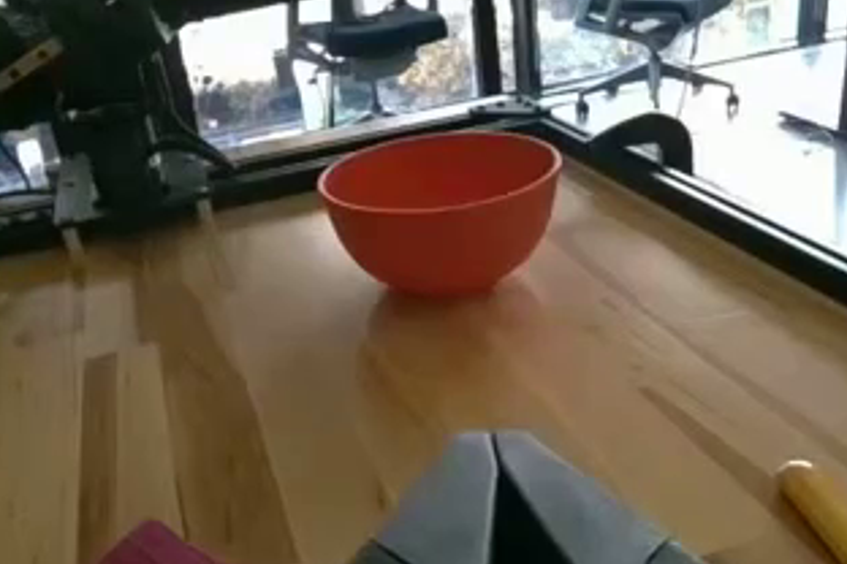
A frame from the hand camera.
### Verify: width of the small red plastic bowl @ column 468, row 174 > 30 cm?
Nope.

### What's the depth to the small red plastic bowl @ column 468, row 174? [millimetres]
Around 605 mm.

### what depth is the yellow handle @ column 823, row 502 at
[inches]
Around 13.4 in.

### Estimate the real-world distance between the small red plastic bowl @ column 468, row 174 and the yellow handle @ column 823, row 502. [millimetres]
Around 337 mm.

